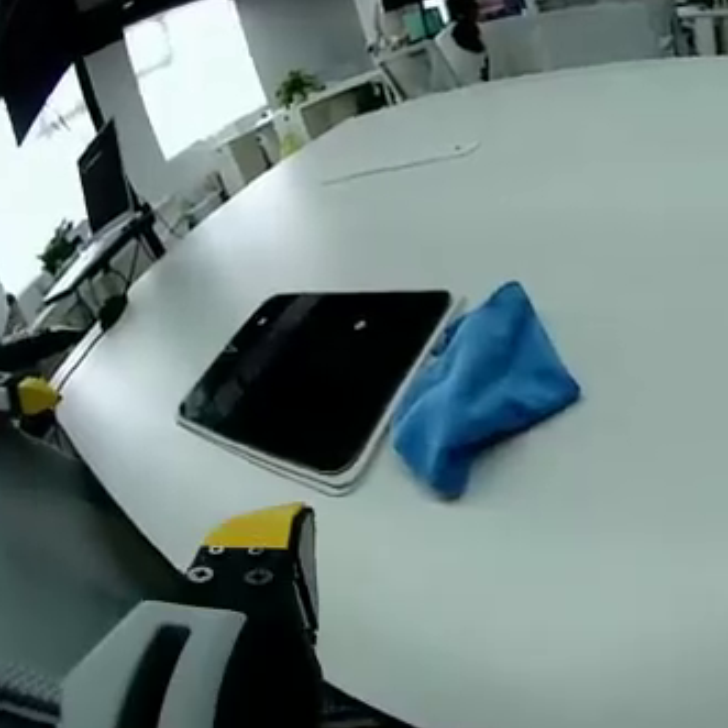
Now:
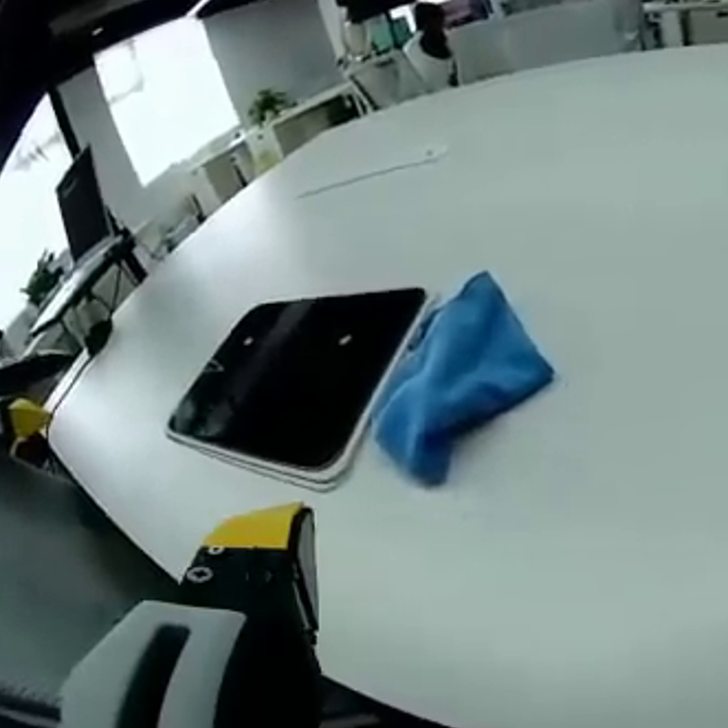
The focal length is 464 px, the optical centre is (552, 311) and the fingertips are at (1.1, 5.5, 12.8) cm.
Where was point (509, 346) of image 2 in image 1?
[535, 360]
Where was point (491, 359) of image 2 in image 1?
[517, 373]
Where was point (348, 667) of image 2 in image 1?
[352, 675]
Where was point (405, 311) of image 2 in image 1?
[430, 313]
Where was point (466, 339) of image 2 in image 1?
[493, 351]
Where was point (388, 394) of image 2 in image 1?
[409, 402]
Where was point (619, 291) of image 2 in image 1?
[648, 308]
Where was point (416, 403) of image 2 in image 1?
[439, 415]
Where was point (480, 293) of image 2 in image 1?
[508, 303]
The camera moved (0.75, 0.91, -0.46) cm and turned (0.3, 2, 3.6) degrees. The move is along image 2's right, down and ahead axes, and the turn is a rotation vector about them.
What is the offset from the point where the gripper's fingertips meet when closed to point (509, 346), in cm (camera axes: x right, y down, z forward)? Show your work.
Same point in image 1: (535, 360)
Lens distortion: small
With the camera's turn undone = (535, 360) rotated by (-0.3, -2, -3.6) degrees = (522, 364)
Shift in y = 364 - 346 = 18 px
Pixels from centre = 364 - 311 = 53 px
Depth = (focal length * move down - pixels from centre * move ahead) / shift = (464 * 0.91 - 53 * (-0.46)) / 18 = (422.24 - (-24.38)) / 18 = 446.62 / 18 = 24.8 cm
Right of the camera = (x - centre x) * depth / focal length = (509 - 552) * 24.8 / 464 = -2.3 cm
Down from the camera = (y - centre y) * depth / focal length = (346 - 311) * 24.8 / 464 = 1.9 cm
Offset = (right, down, depth) - fingertips = (-2.3, 1.9, 24.8) - (1.1, 5.5, 12.8) = (-3.4, -3.6, 12.0) cm
If I closed now, would that point be between the fingertips? no
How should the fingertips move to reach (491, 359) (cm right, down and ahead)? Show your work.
Same point in image 1: (517, 373)
Lens distortion: small
With the camera's turn undone = (517, 373) rotated by (-0.3, -2, -3.6) degrees = (505, 378)
Shift in y = 378 - 359 = 19 px
Pixels from centre = 378 - 311 = 67 px
Depth = (focal length * move down - pixels from centre * move ahead) / shift = (464 * 0.91 - 67 * (-0.46)) / 19 = (422.24 - (-30.82)) / 19 = 453.06 / 19 = 23.8 cm
Right of the camera = (x - centre x) * depth / focal length = (491 - 552) * 23.8 / 464 = -3.1 cm
Down from the camera = (y - centre y) * depth / focal length = (359 - 311) * 23.8 / 464 = 2.5 cm
Offset = (right, down, depth) - fingertips = (-3.1, 2.5, 23.8) - (1.1, 5.5, 12.8) = (-4.2, -3.0, 11.0) cm
If I closed now, would that point be between the fingertips? no
